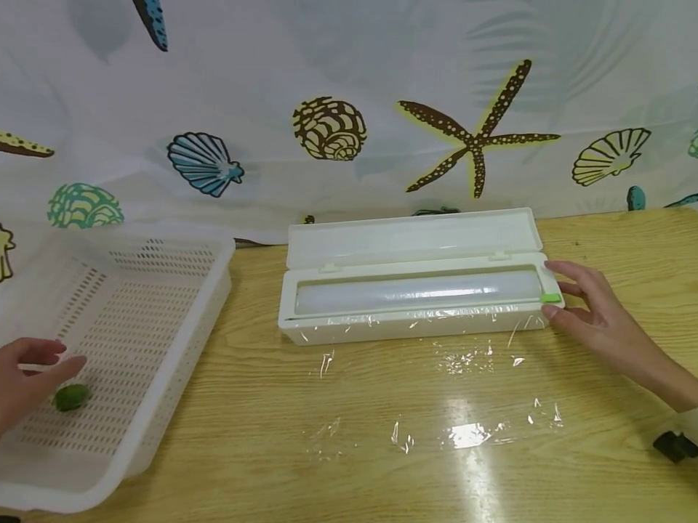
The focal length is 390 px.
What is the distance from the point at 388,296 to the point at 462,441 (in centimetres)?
20.2

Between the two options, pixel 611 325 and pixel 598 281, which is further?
pixel 598 281

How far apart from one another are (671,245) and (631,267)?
0.273 feet

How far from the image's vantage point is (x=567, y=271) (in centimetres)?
42.7

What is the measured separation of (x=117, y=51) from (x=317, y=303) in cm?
34.4

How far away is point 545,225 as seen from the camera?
601mm

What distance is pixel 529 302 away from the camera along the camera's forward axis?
1.474 ft

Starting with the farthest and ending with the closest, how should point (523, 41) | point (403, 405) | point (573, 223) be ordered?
1. point (573, 223)
2. point (403, 405)
3. point (523, 41)

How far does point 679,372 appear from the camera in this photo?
1.123 ft

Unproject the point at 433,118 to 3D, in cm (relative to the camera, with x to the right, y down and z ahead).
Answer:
(9.6, -18.0, 42.8)

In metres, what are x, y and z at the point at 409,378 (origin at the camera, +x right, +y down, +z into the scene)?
(0.077, 0.164, 0.482)

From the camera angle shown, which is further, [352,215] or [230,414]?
[352,215]

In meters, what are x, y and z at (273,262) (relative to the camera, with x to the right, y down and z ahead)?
(-0.119, 0.002, 0.632)

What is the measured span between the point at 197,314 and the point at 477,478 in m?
0.369

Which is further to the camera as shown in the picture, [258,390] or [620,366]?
[258,390]

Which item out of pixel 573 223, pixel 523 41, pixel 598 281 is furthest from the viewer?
pixel 573 223

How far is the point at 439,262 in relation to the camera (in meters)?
0.486

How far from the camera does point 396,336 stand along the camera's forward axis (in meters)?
0.471

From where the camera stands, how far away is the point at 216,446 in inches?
18.40

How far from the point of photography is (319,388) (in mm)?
491

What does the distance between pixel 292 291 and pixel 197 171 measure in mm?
215

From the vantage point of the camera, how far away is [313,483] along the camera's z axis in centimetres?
42.9

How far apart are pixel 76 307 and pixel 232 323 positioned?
22.7cm
